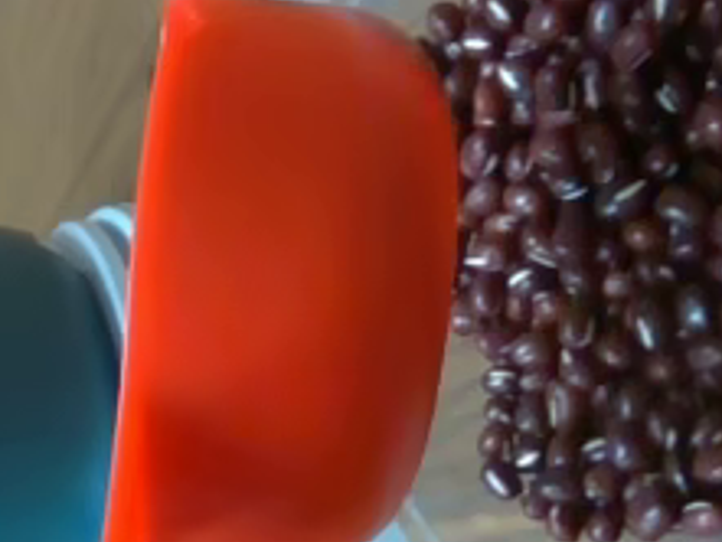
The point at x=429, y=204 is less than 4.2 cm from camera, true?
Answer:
no
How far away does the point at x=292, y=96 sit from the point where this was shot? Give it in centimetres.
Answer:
9.3 cm
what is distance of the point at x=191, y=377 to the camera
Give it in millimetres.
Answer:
88 mm
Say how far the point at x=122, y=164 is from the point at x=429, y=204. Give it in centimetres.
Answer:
40.2 cm
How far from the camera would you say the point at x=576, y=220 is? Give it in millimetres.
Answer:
173 mm
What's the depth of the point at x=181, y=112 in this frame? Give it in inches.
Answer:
3.6 in
